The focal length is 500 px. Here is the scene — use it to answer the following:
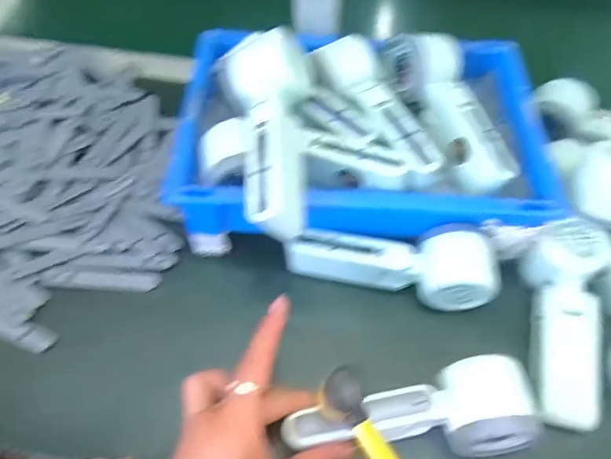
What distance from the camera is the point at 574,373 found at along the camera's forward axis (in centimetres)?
36.6

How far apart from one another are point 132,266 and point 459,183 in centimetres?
29.0

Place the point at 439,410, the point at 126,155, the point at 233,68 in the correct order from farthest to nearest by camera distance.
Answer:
the point at 126,155 > the point at 233,68 > the point at 439,410

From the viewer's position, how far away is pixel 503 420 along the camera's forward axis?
33.7 centimetres

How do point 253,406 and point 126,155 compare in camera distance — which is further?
point 126,155

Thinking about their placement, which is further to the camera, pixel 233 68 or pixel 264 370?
pixel 233 68

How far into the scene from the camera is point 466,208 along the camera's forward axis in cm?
39.4

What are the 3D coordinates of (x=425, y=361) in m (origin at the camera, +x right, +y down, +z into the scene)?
(0.100, 0.110, 0.414)

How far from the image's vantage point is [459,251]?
399mm

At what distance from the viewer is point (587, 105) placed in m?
0.490

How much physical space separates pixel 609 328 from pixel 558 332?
0.293 feet

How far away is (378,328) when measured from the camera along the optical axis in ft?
1.394

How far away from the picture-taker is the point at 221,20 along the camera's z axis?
26.58 inches

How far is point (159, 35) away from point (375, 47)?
0.359 m

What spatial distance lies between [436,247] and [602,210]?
0.138 metres

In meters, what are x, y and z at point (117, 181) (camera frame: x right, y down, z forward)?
(-0.182, -0.047, 0.480)

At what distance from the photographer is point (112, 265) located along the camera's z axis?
432 millimetres

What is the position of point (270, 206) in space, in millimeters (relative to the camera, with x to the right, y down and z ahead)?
(-24, -16, 336)

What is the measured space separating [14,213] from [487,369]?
420mm

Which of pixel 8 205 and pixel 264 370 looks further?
pixel 8 205

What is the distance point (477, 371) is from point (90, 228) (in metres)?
0.345

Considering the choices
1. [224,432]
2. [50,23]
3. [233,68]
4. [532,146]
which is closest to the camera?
[224,432]

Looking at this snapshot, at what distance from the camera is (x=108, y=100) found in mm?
539
